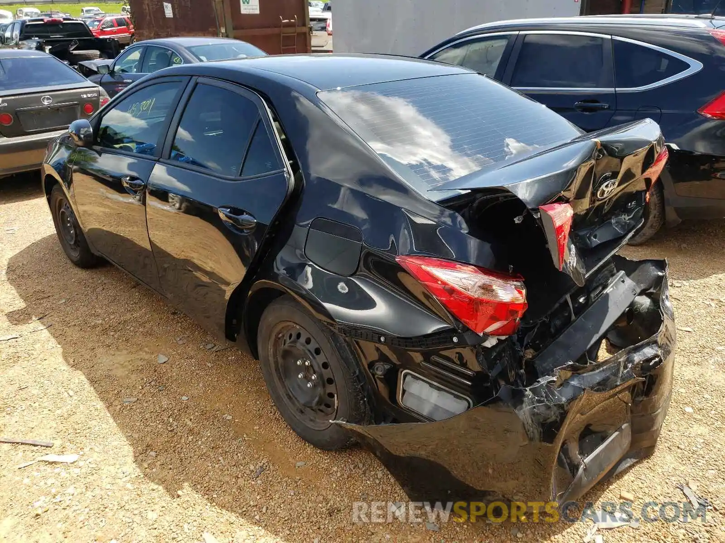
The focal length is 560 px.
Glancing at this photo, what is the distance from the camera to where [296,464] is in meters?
2.61

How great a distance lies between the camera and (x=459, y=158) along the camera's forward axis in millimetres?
2416

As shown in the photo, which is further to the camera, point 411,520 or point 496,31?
point 496,31

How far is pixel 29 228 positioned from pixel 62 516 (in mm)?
4446

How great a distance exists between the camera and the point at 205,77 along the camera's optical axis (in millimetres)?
3070

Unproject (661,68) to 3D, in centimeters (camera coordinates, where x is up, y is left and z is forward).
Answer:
(164, -240, 451)

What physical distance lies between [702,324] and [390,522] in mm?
2556

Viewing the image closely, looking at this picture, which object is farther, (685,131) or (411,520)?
(685,131)

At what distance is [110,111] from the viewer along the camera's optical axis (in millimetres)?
3912

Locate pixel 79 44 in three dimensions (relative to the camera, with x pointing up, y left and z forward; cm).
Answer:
(587, 730, 1444)

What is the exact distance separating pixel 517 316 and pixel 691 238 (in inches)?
155

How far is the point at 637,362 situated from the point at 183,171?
7.80 feet

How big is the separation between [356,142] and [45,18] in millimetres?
15682

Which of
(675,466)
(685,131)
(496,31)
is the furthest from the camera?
(496,31)

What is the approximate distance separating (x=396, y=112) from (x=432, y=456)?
1503 millimetres

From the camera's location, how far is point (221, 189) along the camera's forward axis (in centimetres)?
275

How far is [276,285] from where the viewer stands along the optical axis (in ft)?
8.02

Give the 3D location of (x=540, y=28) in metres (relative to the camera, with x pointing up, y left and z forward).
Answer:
(2.28, -1.67, 5.24)

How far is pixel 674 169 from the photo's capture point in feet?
14.6

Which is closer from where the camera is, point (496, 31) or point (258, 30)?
point (496, 31)

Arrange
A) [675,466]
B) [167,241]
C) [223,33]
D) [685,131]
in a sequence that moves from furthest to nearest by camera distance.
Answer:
1. [223,33]
2. [685,131]
3. [167,241]
4. [675,466]

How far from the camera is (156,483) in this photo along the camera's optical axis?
253 centimetres

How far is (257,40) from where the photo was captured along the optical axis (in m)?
11.7
